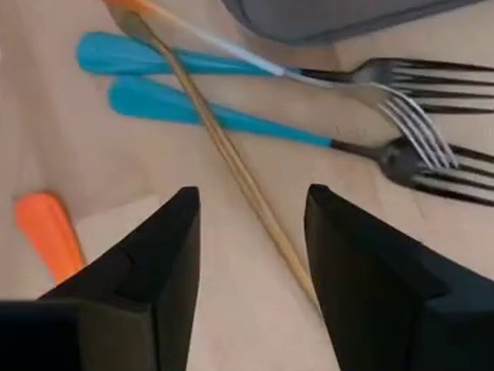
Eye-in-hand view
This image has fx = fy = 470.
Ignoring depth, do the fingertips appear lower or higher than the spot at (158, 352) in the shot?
In the shot, the fingertips appear higher than the spot at (158, 352).
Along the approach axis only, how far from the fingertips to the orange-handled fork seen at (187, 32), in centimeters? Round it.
11 centimeters ahead.
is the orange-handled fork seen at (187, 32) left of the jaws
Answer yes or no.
Yes
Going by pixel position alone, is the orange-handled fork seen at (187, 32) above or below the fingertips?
In the shot, the orange-handled fork seen at (187, 32) is above the fingertips.
